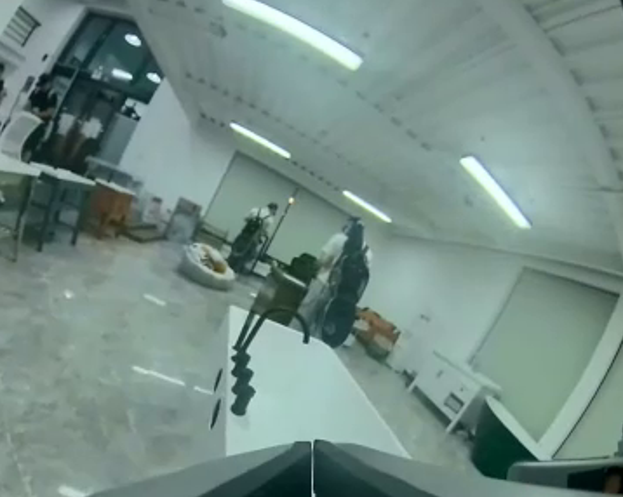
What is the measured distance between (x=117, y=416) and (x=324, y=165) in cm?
530.6

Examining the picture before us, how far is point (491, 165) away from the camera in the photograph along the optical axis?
8.727 feet

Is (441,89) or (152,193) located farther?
(152,193)

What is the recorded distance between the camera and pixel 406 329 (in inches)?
182.72

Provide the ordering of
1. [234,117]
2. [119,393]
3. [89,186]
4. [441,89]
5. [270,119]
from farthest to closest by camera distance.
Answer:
[234,117]
[270,119]
[89,186]
[441,89]
[119,393]

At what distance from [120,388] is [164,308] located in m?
1.28

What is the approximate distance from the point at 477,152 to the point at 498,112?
67.4cm

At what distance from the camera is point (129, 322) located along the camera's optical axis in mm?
1710

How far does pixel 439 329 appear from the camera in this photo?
13.665 ft

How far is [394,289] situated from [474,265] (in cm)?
179.1

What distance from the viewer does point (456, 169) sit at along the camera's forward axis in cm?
314.8

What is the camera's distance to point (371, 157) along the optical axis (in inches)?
164.41

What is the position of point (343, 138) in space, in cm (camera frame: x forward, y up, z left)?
(405.6, 170.2, -48.7)

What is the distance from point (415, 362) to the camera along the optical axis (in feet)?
13.39

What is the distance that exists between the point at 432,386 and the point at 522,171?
2902 millimetres

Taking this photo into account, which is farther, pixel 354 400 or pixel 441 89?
pixel 441 89

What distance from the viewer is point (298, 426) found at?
698 mm

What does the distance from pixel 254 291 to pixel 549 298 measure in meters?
4.68

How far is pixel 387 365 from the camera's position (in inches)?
168.27

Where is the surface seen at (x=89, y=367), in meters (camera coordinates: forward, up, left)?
(1.062, -0.579, 1.213)

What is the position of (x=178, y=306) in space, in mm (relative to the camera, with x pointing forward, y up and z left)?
(2451, -548, 1357)

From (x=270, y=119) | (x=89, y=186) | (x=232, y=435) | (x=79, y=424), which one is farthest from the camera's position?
(x=270, y=119)

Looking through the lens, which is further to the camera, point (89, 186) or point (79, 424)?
point (89, 186)
